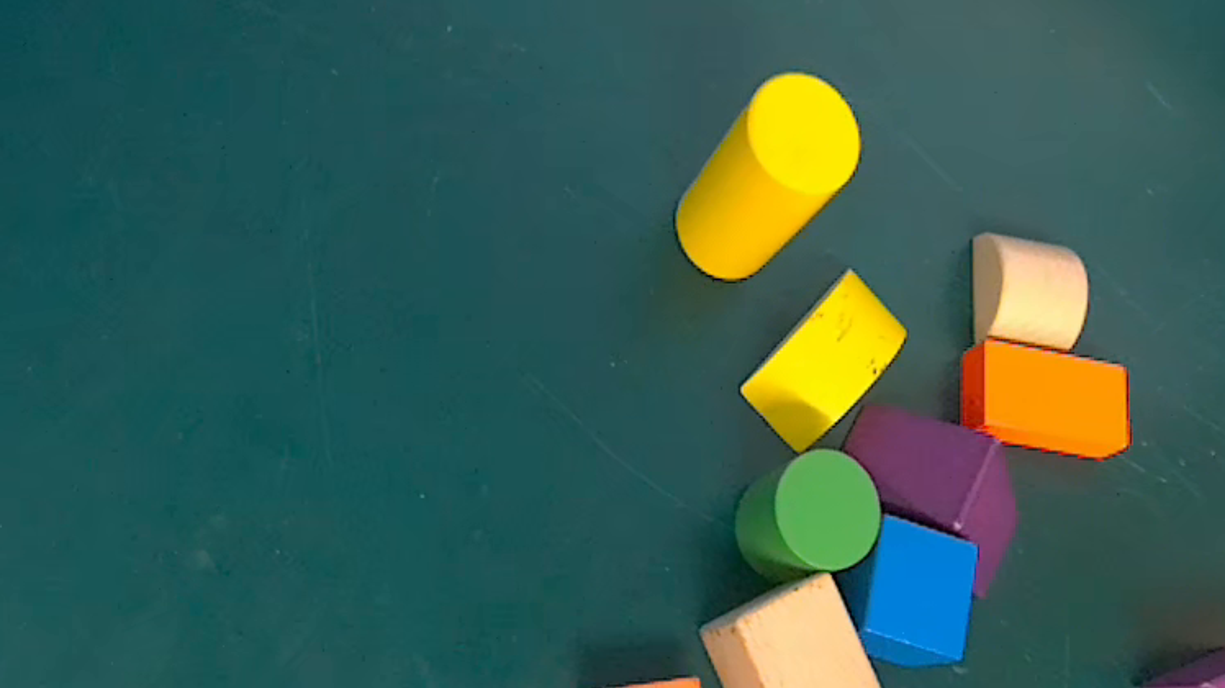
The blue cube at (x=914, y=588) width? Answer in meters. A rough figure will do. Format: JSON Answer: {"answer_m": 0.03}
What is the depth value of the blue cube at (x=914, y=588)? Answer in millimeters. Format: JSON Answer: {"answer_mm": 286}
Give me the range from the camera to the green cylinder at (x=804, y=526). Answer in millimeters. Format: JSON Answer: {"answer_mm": 280}
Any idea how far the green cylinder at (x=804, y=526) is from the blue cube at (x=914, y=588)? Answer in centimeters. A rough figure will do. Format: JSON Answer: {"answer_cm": 3}
